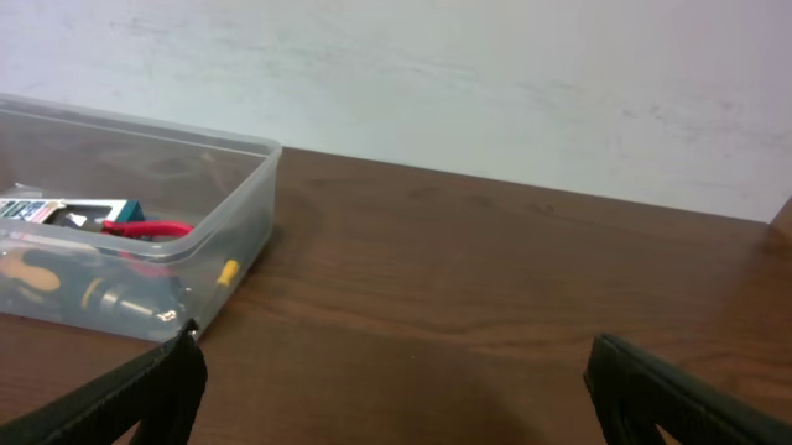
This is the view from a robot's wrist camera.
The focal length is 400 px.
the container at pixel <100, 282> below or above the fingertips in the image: above
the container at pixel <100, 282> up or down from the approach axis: down
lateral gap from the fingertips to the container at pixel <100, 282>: left by 18.5cm
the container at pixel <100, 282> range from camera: 25.1cm
